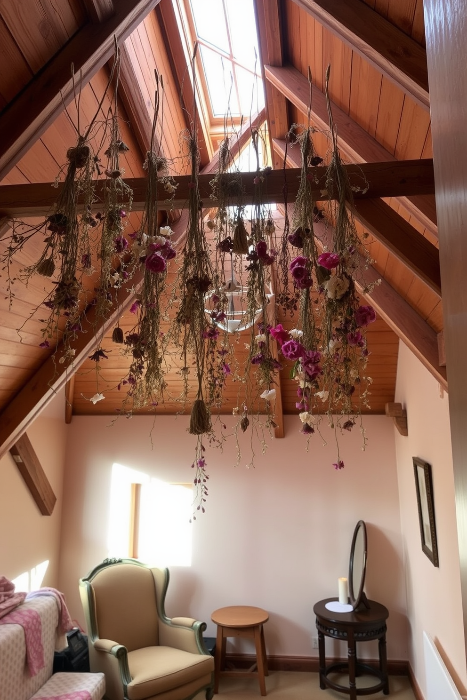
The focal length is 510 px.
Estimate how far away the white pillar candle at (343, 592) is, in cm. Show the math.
Edges: (343, 577), (343, 604)
Real span ≈ 22.3 cm
Span in pixels = 604 - 577 = 27 px
Distance = focal length × real span / span in pixels = 510 × 22.3 / 27 = 421.2 cm
